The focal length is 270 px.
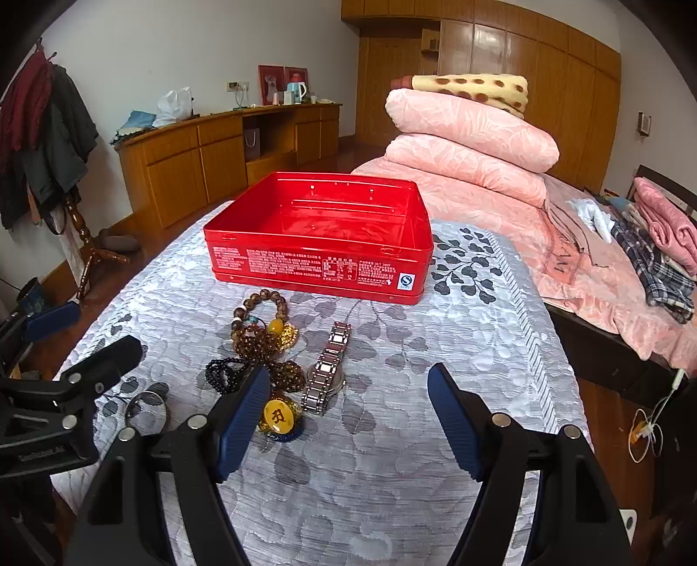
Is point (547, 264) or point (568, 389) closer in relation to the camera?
point (568, 389)

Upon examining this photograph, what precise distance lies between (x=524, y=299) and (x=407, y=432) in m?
0.238

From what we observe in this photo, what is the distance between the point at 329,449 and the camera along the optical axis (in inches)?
6.46

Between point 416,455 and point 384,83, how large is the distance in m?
4.231

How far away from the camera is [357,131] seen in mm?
3592

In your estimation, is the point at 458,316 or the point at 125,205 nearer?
the point at 458,316

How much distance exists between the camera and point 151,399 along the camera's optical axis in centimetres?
17.2

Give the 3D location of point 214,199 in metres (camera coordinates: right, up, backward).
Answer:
(-0.893, 0.652, -1.543)

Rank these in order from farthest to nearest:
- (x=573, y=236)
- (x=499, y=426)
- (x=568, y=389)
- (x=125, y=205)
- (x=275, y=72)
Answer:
(x=275, y=72) > (x=125, y=205) > (x=573, y=236) > (x=568, y=389) > (x=499, y=426)

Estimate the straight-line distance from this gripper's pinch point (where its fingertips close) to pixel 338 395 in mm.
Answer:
79

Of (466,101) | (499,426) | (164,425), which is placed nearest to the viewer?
(499,426)

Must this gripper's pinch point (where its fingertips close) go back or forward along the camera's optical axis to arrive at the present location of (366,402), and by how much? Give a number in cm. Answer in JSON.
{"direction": "forward", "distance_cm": 6.4}

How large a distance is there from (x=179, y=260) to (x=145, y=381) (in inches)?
7.65

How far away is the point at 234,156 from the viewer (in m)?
1.533

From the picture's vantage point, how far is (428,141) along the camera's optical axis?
2.637 ft

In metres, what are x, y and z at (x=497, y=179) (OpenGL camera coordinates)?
(0.517, 0.406, -0.758)

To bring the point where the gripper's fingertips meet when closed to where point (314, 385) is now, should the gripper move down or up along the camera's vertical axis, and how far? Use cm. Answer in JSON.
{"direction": "down", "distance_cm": 2.8}

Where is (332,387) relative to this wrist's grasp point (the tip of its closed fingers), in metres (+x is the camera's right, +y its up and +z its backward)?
(-0.013, -0.033, -0.067)

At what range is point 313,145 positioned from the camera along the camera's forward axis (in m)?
2.260

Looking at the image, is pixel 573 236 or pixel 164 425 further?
pixel 573 236

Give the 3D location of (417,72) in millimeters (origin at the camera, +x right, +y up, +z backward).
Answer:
(945, 3042, -2577)

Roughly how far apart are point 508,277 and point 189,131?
1695 millimetres

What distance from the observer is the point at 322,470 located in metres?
0.152

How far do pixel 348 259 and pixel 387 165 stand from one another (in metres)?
0.786

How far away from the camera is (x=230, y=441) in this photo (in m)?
0.068

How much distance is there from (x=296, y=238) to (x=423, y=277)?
0.413 ft

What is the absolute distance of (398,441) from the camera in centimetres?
16.9
